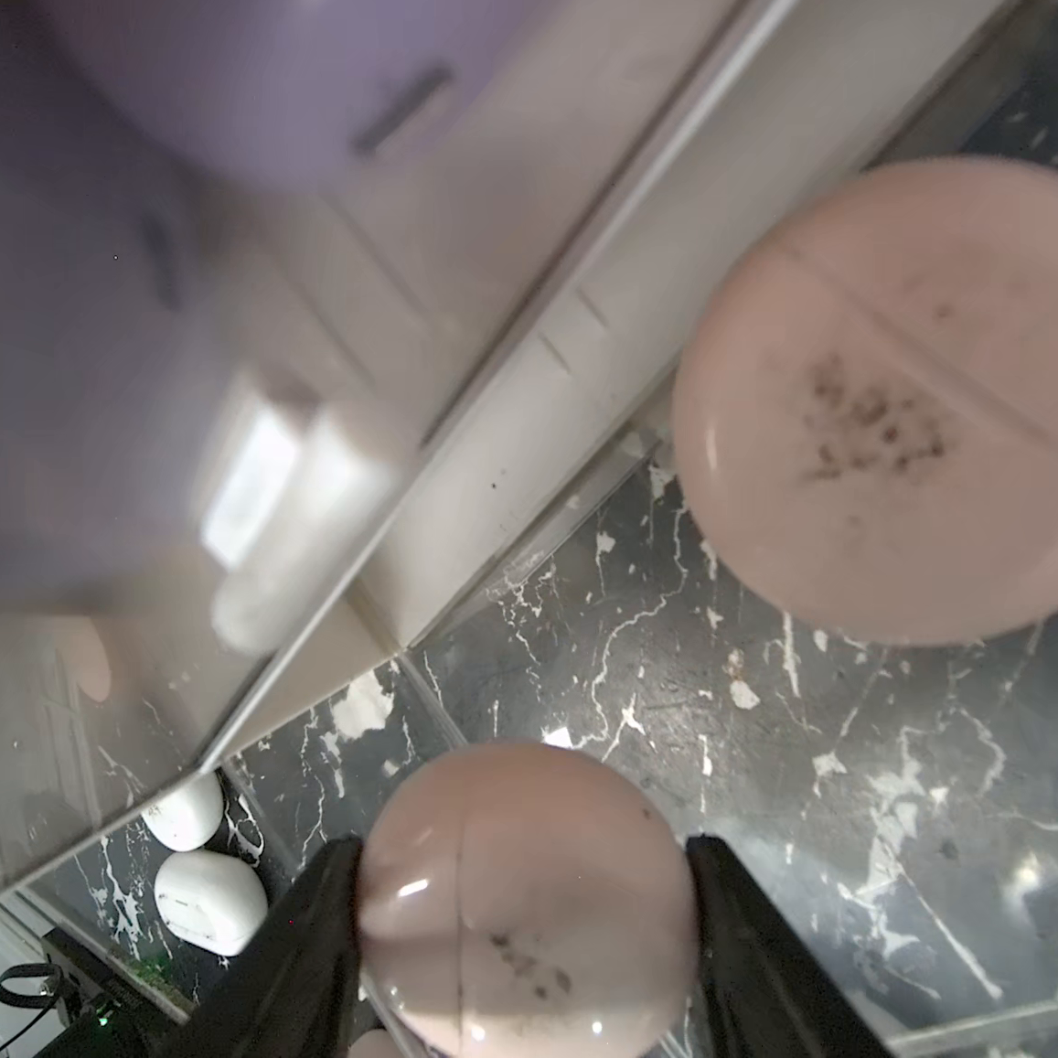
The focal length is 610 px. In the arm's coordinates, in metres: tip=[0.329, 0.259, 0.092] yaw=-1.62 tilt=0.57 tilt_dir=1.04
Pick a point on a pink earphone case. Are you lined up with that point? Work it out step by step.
Pink earphone case: pixel (520, 903)
Going straight down, the gripper lands at: (528, 866)
Gap right in the picture: about 0.008 m
Gap up in the picture: about 0.010 m, ignoring height (the point only appears below the landing spot because of the viewpoint)
Picture right, in the arm's axes = (cos(yaw), sin(yaw)) = (cos(-1.62), sin(-1.62)) = (-0.049, -0.999)
Picture up, in the arm's axes = (-sin(yaw), cos(yaw)) = (0.999, -0.049)
Move = gap right * picture right + gap up * picture up = 0.008 * (-0.049, -0.999) + 0.010 * (0.999, -0.049) = (0.010, -0.008) m
Target = tip + move = (0.329, 0.259) + (0.010, -0.008) = (0.339, 0.251) m
Length of the move = sqrt(0.010^2 + (-0.008)^2) = 0.013 m
Lined up (within 0.02 m)? 0.013 < 0.02, so yes
